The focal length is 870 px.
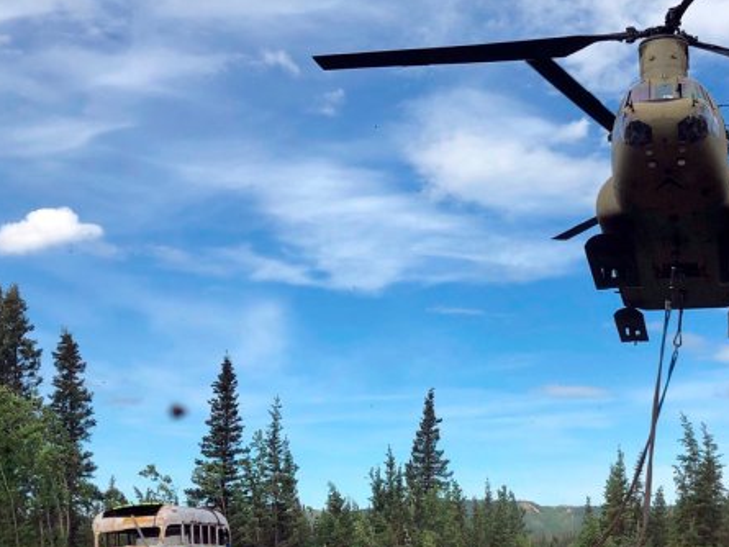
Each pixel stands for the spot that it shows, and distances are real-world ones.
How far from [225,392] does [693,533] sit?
2899cm

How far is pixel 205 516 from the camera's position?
32.8 meters

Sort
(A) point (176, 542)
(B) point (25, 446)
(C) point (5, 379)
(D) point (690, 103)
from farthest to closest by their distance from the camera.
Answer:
(C) point (5, 379), (B) point (25, 446), (A) point (176, 542), (D) point (690, 103)

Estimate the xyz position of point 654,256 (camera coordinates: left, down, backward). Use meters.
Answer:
(-4.73, -0.28, -13.87)

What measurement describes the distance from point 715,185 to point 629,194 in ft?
3.95

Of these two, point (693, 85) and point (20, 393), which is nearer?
point (693, 85)

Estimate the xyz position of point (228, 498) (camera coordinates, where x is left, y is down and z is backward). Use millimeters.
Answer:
(8076, 13519, -53012)

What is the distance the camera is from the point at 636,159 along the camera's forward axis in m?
11.8

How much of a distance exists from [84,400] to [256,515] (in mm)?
13163

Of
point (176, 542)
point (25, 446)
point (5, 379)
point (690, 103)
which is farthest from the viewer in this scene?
point (5, 379)

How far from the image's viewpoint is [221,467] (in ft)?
174

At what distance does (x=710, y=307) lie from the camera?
1515 cm

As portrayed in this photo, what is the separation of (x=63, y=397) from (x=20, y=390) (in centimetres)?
248

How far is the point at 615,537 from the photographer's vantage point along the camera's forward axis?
5357 centimetres

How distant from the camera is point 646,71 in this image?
503 inches

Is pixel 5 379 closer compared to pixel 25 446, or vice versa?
pixel 25 446

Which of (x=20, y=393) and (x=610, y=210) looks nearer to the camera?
(x=610, y=210)

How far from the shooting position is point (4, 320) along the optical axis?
2138 inches

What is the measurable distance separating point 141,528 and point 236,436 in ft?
80.9

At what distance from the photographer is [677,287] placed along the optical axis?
14.1 m

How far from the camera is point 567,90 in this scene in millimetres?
13125

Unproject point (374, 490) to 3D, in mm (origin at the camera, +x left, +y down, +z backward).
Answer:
(-770, 15614, -62698)

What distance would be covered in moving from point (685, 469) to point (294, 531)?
80.3 ft
